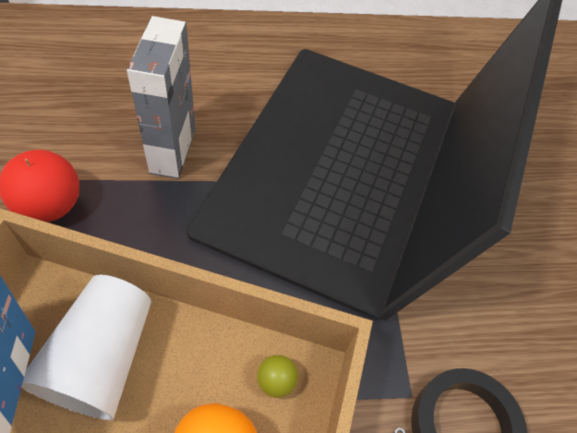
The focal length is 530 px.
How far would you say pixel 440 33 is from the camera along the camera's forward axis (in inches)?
33.33

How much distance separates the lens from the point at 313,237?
60.7cm

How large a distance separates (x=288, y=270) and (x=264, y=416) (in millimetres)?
155

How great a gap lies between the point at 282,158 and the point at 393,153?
14.6cm

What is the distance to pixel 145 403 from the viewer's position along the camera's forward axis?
19.78 inches

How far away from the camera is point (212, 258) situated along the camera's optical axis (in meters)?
0.59

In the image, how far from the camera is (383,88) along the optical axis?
0.75 m

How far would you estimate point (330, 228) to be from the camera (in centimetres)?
61.5

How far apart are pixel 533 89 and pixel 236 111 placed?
38.4 cm

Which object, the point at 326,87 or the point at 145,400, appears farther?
the point at 326,87

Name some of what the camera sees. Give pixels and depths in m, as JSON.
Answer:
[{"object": "ball", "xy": [277, 376], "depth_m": 0.489}, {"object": "laptop", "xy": [380, 174], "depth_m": 0.664}, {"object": "box", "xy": [163, 95], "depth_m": 0.529}, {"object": "cup", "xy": [91, 349], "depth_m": 0.446}]

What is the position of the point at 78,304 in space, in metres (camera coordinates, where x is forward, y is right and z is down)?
(0.475, -0.189, 0.079)

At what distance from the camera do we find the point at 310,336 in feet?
1.76

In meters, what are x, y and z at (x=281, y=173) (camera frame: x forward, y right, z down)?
(0.653, -0.009, -0.054)

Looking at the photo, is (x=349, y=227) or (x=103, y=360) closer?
(x=103, y=360)

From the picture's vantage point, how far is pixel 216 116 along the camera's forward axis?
709 mm

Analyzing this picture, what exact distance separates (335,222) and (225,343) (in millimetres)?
189

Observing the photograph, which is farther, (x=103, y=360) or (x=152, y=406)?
(x=152, y=406)
